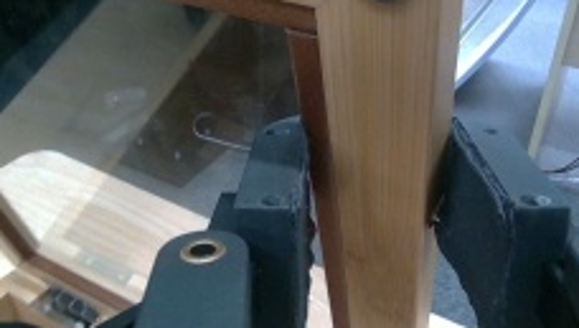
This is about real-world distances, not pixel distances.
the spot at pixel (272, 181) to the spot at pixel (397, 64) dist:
2.4 centimetres
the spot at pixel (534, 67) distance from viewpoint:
201.2 centimetres
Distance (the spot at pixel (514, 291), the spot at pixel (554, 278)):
0.6 centimetres
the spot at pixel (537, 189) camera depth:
7.4 centimetres
